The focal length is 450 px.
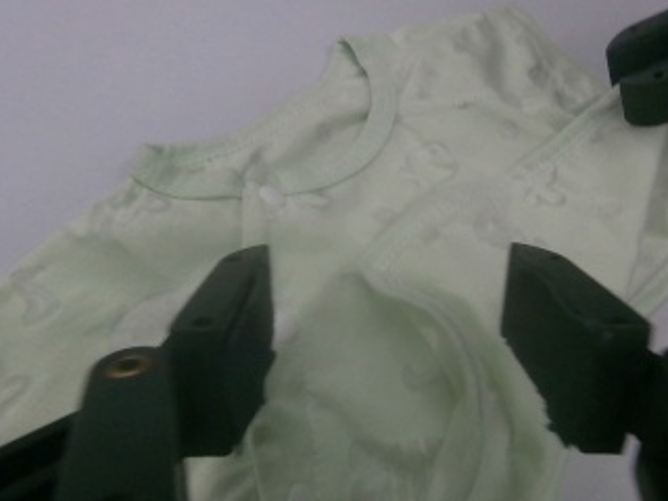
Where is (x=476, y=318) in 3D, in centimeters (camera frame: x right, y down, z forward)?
(4.3, 2.1, 13.6)

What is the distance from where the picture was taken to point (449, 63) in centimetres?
20.7

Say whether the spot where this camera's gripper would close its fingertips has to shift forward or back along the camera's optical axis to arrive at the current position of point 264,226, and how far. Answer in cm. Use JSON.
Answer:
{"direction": "forward", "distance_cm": 2.6}

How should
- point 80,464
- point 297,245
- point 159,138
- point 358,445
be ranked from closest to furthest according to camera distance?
point 80,464 → point 358,445 → point 297,245 → point 159,138

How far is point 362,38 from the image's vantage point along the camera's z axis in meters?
0.214

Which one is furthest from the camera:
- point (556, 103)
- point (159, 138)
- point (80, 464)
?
point (556, 103)

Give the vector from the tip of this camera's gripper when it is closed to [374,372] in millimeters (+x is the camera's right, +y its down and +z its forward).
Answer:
(-1, 27, 14)

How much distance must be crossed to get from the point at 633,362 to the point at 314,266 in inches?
3.52

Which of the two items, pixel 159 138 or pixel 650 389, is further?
pixel 159 138

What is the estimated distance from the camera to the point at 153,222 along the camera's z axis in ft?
0.446

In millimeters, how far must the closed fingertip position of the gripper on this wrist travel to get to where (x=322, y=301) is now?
27

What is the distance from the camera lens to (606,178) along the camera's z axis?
0.564 ft

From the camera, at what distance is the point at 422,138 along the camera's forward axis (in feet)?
0.590

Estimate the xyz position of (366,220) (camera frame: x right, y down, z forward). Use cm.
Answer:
(1.1, -1.0, 15.3)

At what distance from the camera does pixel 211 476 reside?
109 mm

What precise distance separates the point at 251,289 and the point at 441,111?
135 mm

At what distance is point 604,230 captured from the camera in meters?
0.160

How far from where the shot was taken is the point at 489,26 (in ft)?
0.771

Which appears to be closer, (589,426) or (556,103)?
(589,426)

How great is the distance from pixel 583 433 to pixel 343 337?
71 mm

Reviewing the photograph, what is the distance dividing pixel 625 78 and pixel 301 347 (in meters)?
0.155

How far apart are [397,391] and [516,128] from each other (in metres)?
0.123

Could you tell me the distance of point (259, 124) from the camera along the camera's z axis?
175 mm

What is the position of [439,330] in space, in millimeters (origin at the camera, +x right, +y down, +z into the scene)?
(31, 24, 134)

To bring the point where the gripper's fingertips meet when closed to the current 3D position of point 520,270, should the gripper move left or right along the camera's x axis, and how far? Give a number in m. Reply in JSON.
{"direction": "right", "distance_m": 0.025}

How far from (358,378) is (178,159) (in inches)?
3.76
